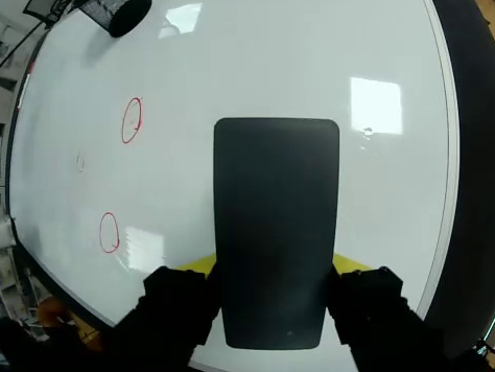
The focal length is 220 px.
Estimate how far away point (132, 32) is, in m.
0.216
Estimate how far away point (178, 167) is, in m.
0.195
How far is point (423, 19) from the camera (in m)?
0.170
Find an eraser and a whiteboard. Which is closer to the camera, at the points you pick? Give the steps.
Eraser: pixel (275, 225), depth ≈ 8.3 cm
Whiteboard: pixel (264, 59), depth ≈ 18.9 cm
Compare the depths: 8.3 < 18.9
Closer to the camera: eraser
